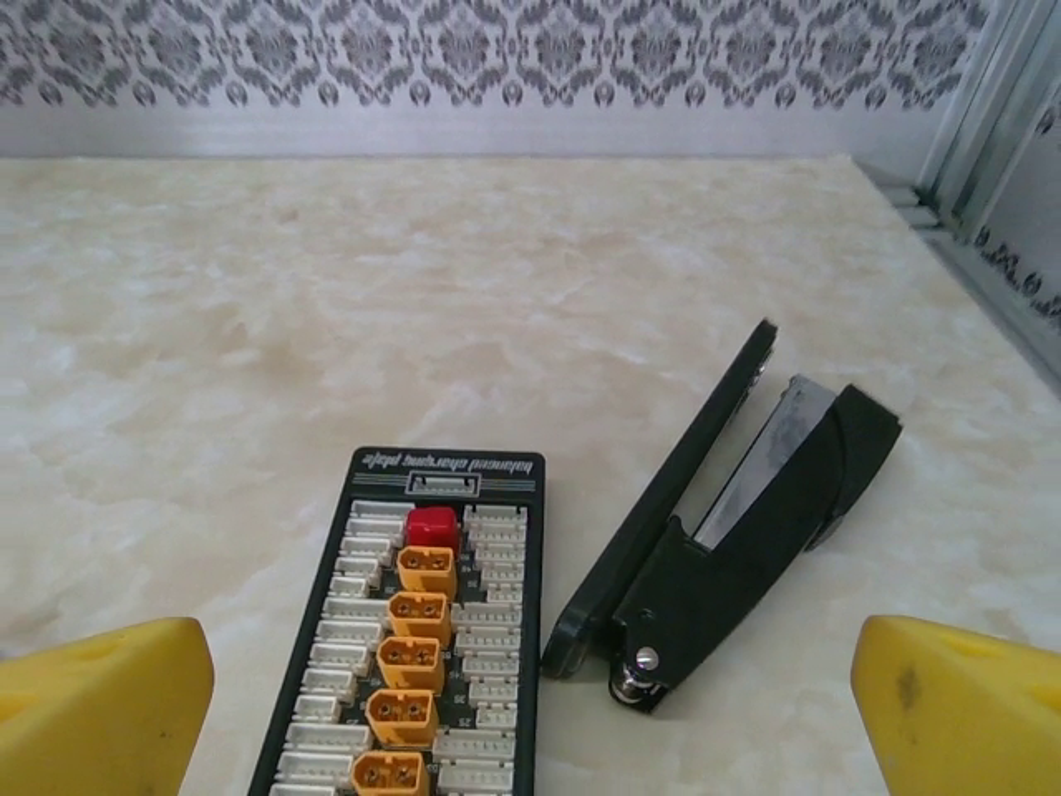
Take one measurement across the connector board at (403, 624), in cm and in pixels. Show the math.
True size ~ 6.6 cm
Endpoints: (304, 621), (538, 630)
Size in the image = sqrt((538 - 304)**2 + (630 - 621)**2) = 234 px
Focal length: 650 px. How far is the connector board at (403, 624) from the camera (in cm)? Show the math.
Depth = focal length * true size / size in the image = 650 * 6.6 / 234 = 18.3 cm
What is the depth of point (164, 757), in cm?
8.3
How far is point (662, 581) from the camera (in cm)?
17.9
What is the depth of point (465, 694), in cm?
17.0
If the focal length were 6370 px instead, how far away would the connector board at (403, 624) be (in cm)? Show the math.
Depth = focal length * true size / size in the image = 6370 * 6.6 / 234 = 179.7 cm
